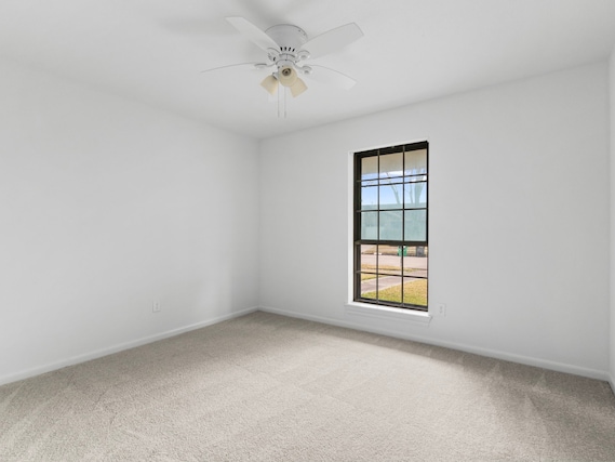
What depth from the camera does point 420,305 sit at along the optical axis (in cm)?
393

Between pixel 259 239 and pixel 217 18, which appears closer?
pixel 217 18

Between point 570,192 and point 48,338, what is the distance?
460 centimetres

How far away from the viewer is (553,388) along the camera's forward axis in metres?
2.64

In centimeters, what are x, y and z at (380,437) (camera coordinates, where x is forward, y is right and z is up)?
(205, 43, -121)

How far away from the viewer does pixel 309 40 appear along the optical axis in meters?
2.30

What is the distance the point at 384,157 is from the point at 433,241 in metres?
1.20

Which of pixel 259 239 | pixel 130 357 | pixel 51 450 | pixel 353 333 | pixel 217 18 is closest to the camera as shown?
pixel 51 450

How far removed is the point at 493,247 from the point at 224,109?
314 cm

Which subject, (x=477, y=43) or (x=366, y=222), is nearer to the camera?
(x=477, y=43)

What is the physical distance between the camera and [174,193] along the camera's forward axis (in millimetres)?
3980

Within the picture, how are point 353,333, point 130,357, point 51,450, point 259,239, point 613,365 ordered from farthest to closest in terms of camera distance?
point 259,239, point 353,333, point 130,357, point 613,365, point 51,450

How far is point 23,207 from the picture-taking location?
9.15 feet

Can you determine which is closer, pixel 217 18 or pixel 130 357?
pixel 217 18

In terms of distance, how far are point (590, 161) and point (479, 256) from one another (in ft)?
3.79

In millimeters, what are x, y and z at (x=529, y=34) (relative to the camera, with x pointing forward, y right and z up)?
(2445, 1541, 1369)

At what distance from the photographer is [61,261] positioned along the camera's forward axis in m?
3.02

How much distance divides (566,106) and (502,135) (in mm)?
503

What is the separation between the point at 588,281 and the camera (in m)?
2.88

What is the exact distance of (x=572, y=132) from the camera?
293cm

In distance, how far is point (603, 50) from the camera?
266cm

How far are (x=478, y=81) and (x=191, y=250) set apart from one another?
138 inches

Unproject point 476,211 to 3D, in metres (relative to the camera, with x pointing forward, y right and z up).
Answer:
(3.39, 1.63, 0.19)
